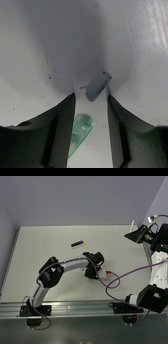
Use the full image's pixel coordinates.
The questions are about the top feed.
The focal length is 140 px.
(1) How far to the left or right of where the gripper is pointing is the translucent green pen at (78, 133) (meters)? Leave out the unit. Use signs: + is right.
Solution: -0.015
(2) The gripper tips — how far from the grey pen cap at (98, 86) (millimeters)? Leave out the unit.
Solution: 15
